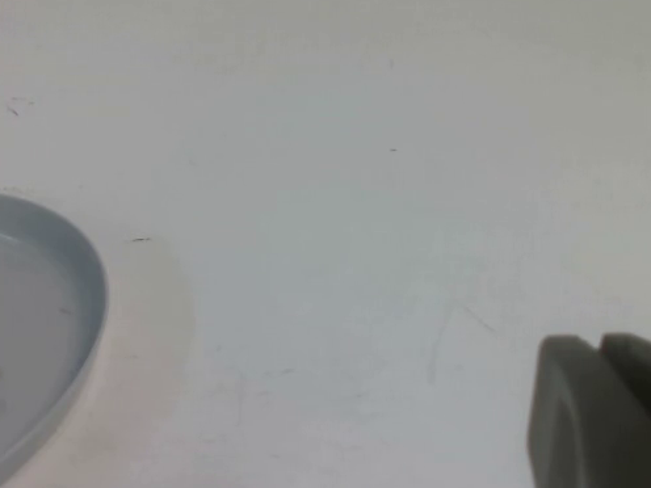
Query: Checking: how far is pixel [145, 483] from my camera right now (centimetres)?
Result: about 27.2 cm
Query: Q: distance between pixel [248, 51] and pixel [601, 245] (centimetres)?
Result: about 26.6 cm
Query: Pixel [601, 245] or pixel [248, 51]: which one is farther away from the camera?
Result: pixel [248, 51]
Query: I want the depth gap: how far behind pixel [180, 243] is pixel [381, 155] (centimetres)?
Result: about 5.8 cm
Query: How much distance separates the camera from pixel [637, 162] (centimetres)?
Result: about 42.7 cm
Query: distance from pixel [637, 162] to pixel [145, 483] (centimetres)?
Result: about 30.1 cm
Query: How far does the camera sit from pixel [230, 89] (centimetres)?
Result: about 48.6 cm
